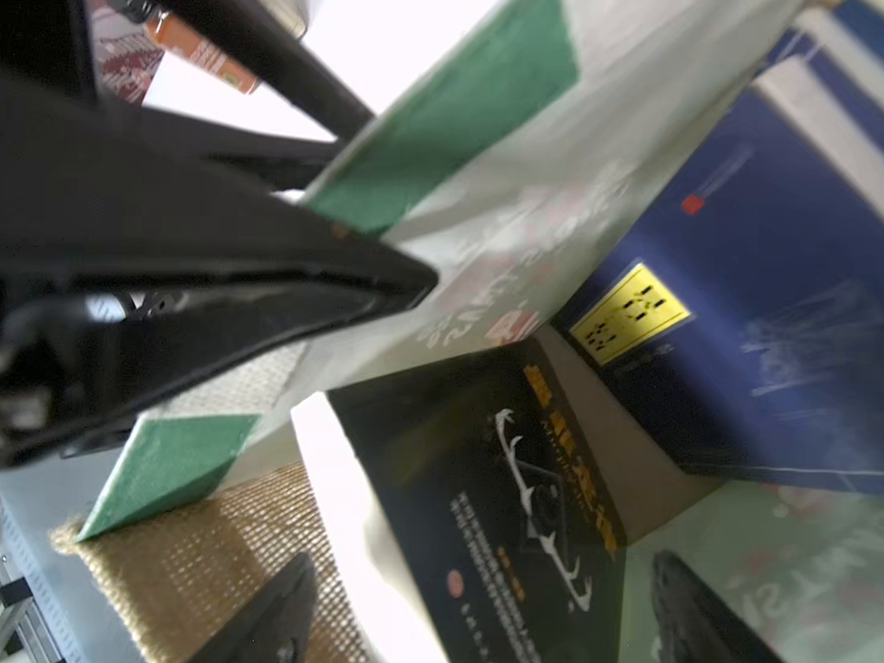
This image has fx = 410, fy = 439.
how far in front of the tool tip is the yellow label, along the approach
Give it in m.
0.121 m.
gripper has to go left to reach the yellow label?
no
